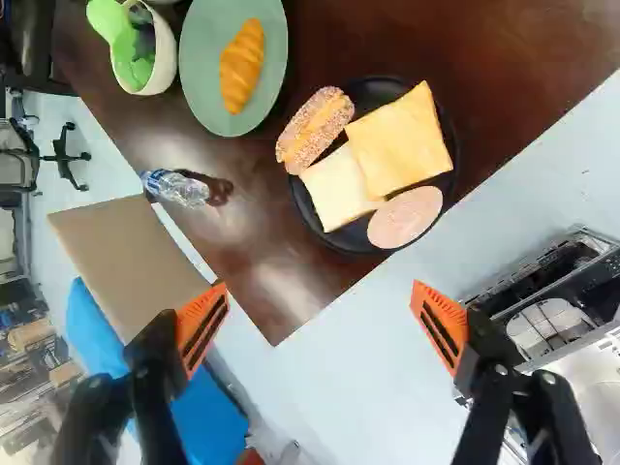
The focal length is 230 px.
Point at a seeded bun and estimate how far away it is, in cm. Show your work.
Location: (315, 129)
Edge pixels: (283, 163), (344, 93)
Size in pixels = √((344 - 283)² + (163 - 93)²) = 93 px
Actual size ≈ 12.6 cm
Depth = focal length × actual size / size in pixels = 230 × 12.6 / 93 = 31.2 cm
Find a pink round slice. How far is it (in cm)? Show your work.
Location: (406, 218)
Edge pixels: (367, 237), (441, 199)
Size in pixels = √((441 - 367)² + (237 - 199)²) = 83 px
Actual size ≈ 10.7 cm
Depth = focal length × actual size / size in pixels = 230 × 10.7 / 83 = 29.7 cm
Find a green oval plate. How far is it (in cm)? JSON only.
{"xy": [199, 60], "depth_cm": 43.9}
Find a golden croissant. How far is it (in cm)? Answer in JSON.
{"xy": [240, 66], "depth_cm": 37.2}
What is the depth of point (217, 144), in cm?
47.7
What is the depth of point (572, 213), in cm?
83.1
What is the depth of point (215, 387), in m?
1.86
